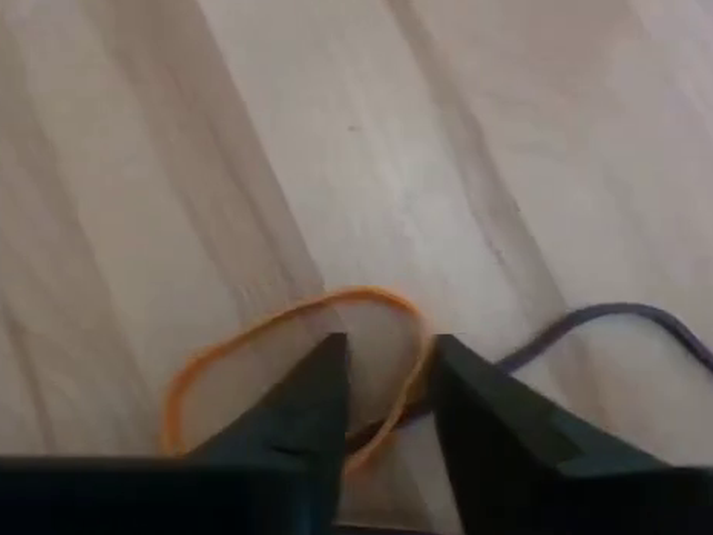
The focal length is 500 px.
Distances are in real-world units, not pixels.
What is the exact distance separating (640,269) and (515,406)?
5.4 cm

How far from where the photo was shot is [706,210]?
10.7cm

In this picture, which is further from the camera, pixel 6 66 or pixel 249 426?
pixel 6 66

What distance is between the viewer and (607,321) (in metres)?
0.106

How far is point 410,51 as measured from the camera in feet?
0.369

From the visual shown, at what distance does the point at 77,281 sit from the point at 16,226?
0.066ft

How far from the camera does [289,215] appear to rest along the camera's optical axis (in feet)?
0.361

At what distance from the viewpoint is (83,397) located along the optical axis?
4.24 inches

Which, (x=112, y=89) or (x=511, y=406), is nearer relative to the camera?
(x=511, y=406)

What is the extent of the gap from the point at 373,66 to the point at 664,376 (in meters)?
0.092

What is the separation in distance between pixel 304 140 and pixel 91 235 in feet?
0.174

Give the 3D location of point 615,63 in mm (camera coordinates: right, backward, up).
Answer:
(57, -111, 45)

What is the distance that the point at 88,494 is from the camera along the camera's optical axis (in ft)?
0.113

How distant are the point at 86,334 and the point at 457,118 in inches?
3.76

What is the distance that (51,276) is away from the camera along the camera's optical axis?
0.110 m

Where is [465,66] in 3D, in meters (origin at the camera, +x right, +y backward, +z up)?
(0.024, -0.112, 0.045)

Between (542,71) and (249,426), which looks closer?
(249,426)

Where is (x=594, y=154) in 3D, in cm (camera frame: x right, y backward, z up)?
(5.2, -10.9, 2.5)

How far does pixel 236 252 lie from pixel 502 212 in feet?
0.192

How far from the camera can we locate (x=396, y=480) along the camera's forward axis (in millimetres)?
104

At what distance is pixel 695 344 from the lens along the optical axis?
10.4 cm
